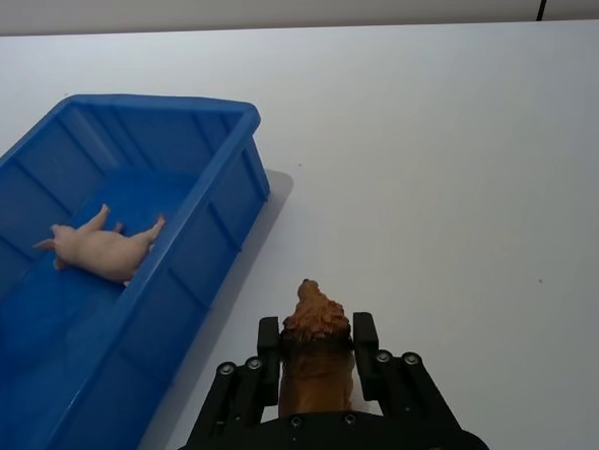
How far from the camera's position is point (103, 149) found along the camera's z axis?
34.5 centimetres

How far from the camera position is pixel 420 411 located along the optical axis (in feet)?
0.42

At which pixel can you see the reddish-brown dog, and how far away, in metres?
(314,356), 0.156 metres

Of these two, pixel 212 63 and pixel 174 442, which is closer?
pixel 174 442

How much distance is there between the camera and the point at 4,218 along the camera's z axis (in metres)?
0.28

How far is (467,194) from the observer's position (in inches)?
10.63

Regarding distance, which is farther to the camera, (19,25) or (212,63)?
(19,25)

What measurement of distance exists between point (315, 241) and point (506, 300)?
0.12m

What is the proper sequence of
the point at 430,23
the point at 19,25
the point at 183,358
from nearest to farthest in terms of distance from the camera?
the point at 183,358 < the point at 430,23 < the point at 19,25

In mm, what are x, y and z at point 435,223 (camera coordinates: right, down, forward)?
(89, -1, 261)

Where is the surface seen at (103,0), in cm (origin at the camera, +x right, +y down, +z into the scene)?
(-26.4, -30.2, 53.8)

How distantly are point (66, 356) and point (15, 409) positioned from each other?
38 millimetres

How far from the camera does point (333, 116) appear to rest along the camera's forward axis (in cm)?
35.3

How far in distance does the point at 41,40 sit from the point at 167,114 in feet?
1.60

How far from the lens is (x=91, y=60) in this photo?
528mm

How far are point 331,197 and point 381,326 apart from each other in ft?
0.35

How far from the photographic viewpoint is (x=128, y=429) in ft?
0.66

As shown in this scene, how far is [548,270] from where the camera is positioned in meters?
0.23
